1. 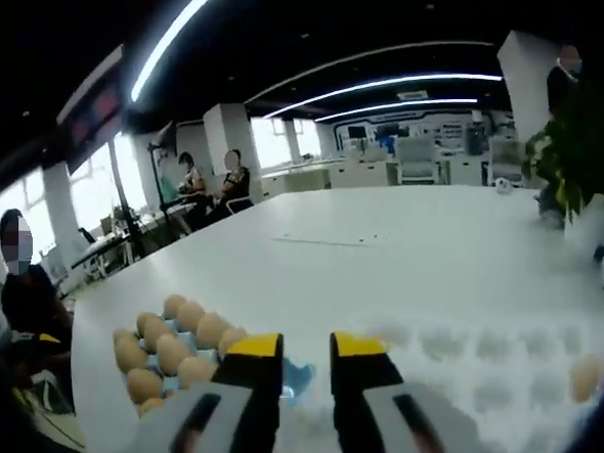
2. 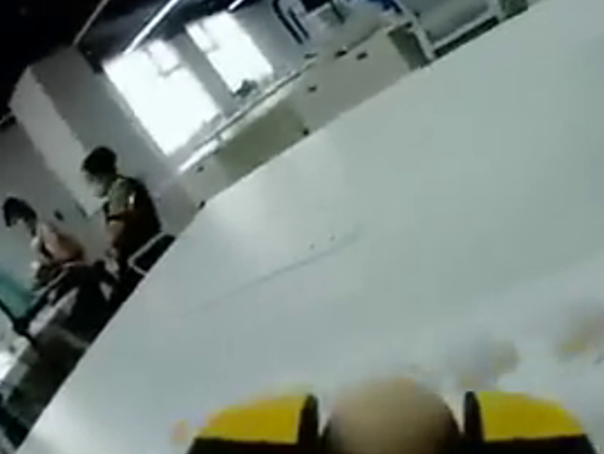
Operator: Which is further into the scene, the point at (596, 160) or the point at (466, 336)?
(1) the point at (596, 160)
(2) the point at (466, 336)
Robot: 1
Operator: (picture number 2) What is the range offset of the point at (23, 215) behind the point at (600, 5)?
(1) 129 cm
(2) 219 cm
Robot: 2
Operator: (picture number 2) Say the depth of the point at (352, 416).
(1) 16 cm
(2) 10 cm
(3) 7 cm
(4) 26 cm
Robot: 2
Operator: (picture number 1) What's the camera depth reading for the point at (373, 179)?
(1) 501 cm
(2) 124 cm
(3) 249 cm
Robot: 3
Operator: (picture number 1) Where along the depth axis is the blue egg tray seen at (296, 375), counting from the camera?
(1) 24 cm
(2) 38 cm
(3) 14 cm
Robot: 3
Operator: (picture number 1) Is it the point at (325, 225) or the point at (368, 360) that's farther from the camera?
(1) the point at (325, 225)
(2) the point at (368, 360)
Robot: 1
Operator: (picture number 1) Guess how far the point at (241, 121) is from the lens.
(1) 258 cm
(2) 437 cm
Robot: 2
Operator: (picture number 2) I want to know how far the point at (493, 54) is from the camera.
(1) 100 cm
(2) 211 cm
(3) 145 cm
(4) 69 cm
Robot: 4
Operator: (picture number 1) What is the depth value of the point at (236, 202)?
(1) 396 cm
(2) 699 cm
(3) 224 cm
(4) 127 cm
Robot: 3
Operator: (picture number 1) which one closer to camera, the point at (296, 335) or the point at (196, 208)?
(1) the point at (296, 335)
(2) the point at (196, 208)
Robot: 1
